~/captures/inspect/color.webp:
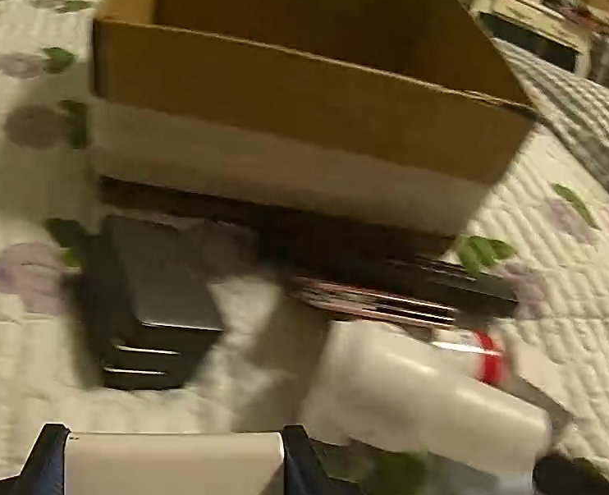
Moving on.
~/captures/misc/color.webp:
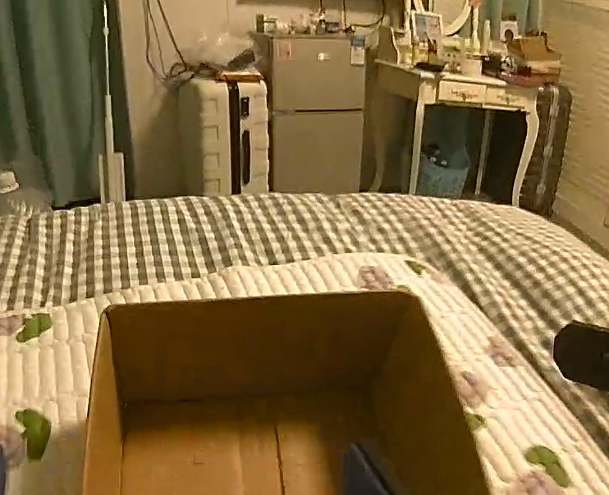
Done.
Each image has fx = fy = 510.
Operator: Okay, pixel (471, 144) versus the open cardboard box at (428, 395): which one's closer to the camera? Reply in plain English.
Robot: The nearer one is the open cardboard box at (428, 395).
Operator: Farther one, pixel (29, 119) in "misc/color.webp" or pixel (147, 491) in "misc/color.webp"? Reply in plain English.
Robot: That's pixel (29, 119) in "misc/color.webp".
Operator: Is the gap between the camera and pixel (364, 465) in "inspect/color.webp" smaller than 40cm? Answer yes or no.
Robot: yes
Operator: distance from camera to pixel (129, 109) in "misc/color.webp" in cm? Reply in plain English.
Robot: 206.1cm from the camera.
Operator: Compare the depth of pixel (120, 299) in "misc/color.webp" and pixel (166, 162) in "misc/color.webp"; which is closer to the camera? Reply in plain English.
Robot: Pixel (120, 299) in "misc/color.webp".
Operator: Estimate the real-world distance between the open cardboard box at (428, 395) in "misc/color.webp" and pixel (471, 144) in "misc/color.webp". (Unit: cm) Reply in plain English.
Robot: ~247.9cm
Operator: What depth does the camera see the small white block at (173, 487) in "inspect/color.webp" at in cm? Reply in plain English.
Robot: The small white block at (173, 487) in "inspect/color.webp" sits about 9.6cm away.
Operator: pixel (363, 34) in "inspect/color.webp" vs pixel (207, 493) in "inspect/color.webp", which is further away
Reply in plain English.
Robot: It would be pixel (363, 34) in "inspect/color.webp".
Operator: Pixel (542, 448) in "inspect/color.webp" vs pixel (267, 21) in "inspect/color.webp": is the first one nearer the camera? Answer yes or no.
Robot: yes
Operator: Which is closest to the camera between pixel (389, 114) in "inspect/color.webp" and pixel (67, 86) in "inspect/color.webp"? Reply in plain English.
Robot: Pixel (389, 114) in "inspect/color.webp" is nearer.
